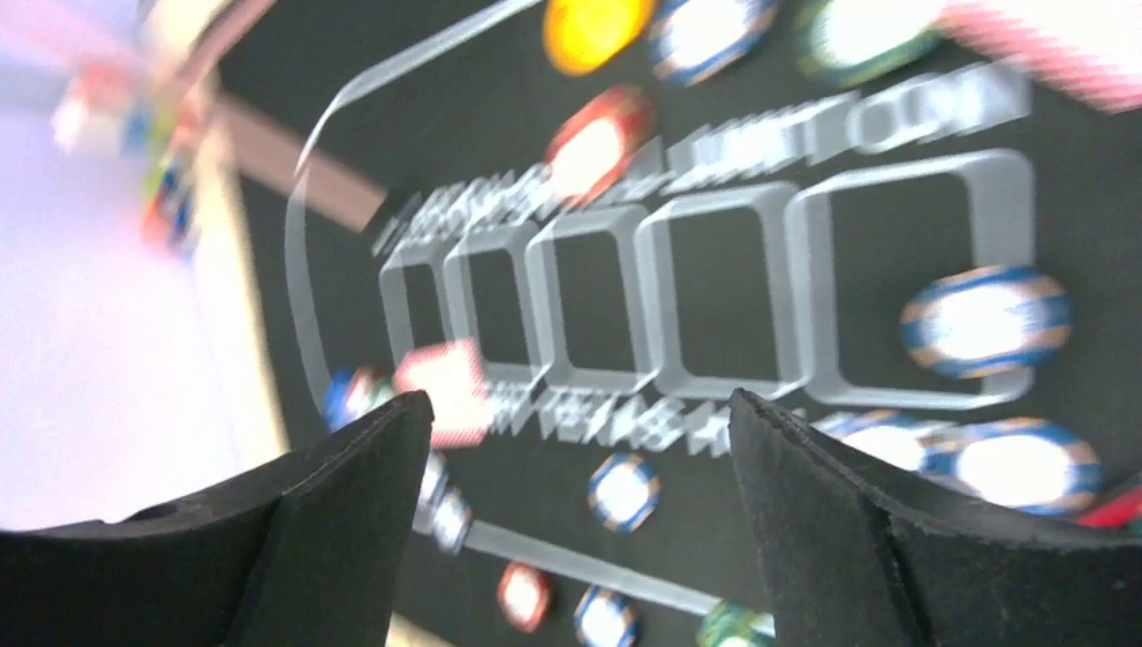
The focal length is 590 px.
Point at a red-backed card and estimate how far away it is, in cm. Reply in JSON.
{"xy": [442, 371], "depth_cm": 42.6}
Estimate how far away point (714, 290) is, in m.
0.281
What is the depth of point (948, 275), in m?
0.220
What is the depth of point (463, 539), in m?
0.450
